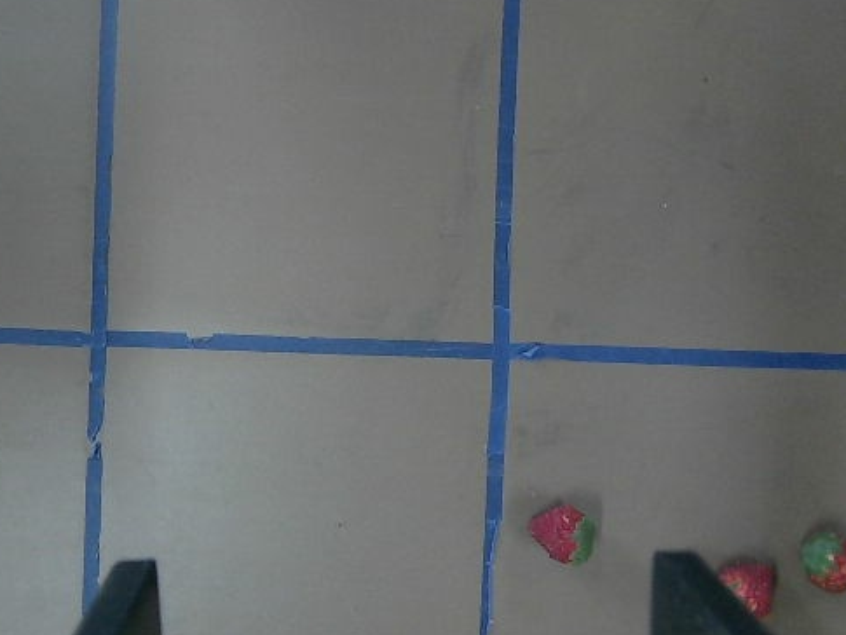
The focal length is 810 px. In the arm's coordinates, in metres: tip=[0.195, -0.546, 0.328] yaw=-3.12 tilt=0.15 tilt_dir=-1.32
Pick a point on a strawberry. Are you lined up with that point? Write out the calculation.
Strawberry: at (564, 529)
Spot straight below the gripper: (386, 403)
Error right in the picture: about 0.098 m
Error up in the picture: about -0.071 m
Picture right, in the arm's axes = (cos(yaw), sin(yaw)) = (cos(-3.12), sin(-3.12)) = (-1.000, -0.022)
Picture up, in the arm's axes = (-sin(yaw), cos(yaw)) = (0.022, -1.000)
Move = error right * picture right + error up * picture up = 0.098 * (-1.000, -0.022) + (-0.071) * (0.022, -1.000) = (-0.100, 0.069) m
Goal = tip + move = (0.195, -0.546) + (-0.100, 0.069) = (0.095, -0.477) m
Distance to move = sqrt((-0.100)^2 + 0.069^2) = 0.121 m
Lined up (within 0.02 m)? 0.121 >= 0.02, so no
